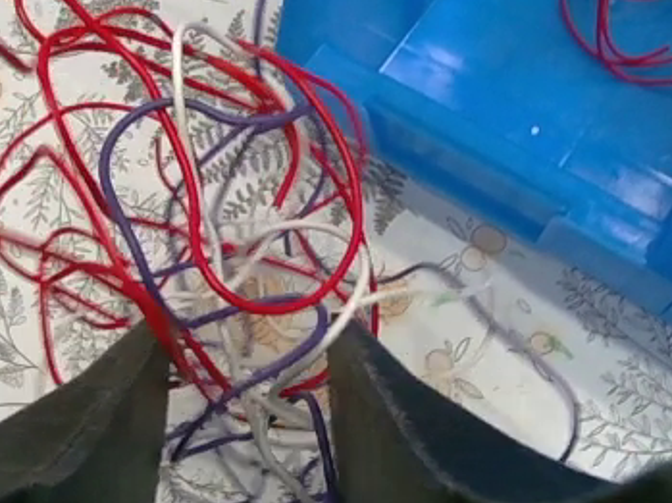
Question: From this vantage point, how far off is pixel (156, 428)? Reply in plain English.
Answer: Looks like 12.7 centimetres.

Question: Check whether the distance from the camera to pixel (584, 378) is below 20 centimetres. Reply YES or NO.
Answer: NO.

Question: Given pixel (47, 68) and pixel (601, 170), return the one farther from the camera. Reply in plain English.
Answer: Pixel (47, 68) is the farther one.

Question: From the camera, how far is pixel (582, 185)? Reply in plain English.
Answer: Close to 23.8 centimetres.

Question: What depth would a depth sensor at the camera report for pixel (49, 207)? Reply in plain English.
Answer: I'd say 32.5 centimetres.

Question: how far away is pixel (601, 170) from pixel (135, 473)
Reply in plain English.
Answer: Looks like 23.7 centimetres.

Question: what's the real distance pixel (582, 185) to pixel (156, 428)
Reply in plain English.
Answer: Roughly 16.0 centimetres.

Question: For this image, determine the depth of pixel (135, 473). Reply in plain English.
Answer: About 10.5 centimetres from the camera.

